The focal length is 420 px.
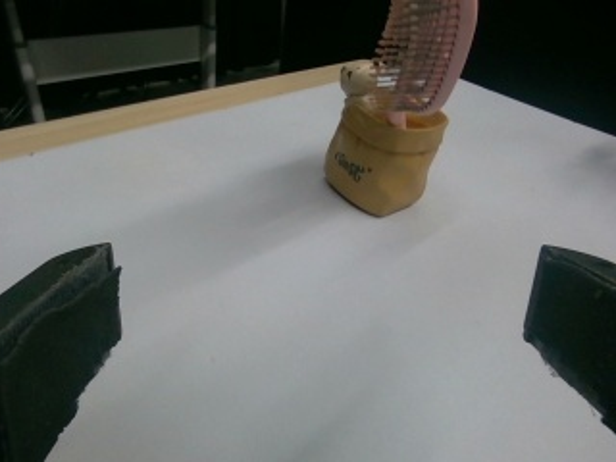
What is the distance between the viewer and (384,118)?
0.304 metres

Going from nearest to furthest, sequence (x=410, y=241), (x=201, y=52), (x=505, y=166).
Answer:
(x=410, y=241) < (x=505, y=166) < (x=201, y=52)

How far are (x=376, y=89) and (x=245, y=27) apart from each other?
2.176 meters

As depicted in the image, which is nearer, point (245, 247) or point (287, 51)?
point (245, 247)

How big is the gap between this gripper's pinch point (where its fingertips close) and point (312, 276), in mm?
164

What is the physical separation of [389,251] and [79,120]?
35.4 centimetres

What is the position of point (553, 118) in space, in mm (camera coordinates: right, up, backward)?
(327, 151, -573)

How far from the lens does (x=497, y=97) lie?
2.005 ft

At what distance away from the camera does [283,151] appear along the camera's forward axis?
1.312 ft

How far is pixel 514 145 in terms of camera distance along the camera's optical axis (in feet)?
1.612

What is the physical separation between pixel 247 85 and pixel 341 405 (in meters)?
0.475

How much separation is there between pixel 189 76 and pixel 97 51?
0.698 metres

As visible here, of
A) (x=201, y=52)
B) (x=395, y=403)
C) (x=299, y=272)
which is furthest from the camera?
(x=201, y=52)

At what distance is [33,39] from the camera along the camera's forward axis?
1.371 meters

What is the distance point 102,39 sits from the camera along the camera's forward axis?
1521 mm

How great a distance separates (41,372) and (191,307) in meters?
0.184

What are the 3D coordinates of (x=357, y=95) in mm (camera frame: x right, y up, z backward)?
(36, 100, -309)

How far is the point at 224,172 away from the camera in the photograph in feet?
1.170

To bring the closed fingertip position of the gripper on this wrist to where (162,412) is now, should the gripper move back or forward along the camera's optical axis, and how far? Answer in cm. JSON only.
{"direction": "forward", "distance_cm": 7.8}

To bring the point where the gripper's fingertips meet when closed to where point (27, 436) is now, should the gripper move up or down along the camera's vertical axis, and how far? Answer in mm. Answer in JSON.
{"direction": "down", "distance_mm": 22}

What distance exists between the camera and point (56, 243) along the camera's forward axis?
26.2cm

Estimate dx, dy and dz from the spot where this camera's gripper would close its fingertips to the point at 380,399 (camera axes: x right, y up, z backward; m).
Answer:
(0.033, -0.079, -0.101)

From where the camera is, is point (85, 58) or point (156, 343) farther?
point (85, 58)

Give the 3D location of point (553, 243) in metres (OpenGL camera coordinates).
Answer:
(0.200, -0.010, -0.351)

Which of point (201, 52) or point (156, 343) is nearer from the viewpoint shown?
point (156, 343)

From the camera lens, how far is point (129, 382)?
20.0 cm

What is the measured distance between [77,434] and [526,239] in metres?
0.338
